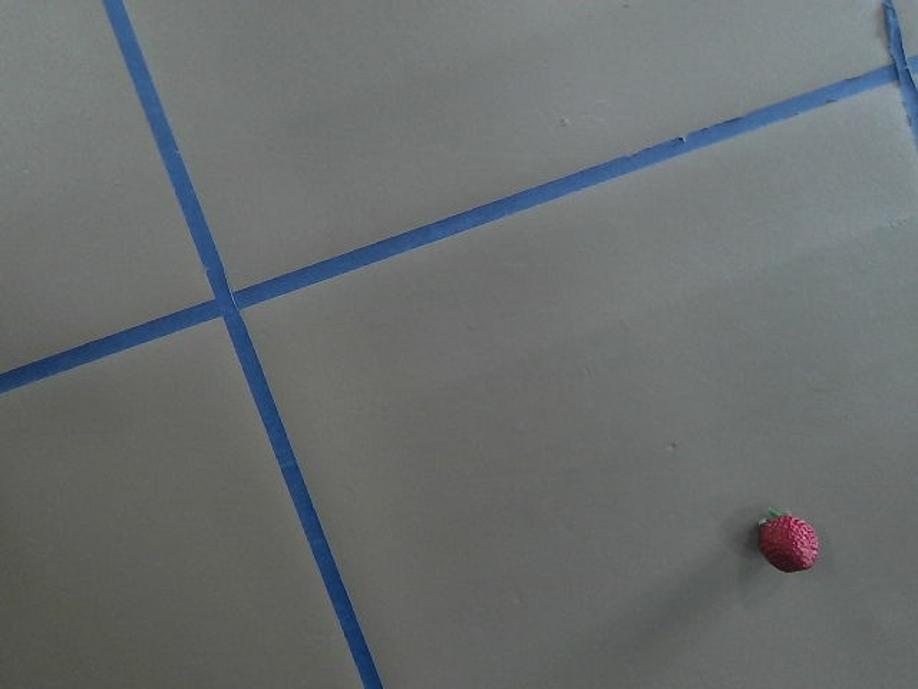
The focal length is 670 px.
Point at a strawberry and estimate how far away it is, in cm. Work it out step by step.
Position in the image: (789, 541)
Opposite edges: (774, 565), (799, 519)
Size in the image = sqrt((799 - 774)^2 + (565 - 519)^2) = 52 px
Physical size ≈ 2.9 cm
Depth = focal length * physical size / size in the image = 670 * 2.9 / 52 = 37.4 cm
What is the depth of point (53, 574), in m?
0.360
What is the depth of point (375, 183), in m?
0.361
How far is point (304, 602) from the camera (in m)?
0.370
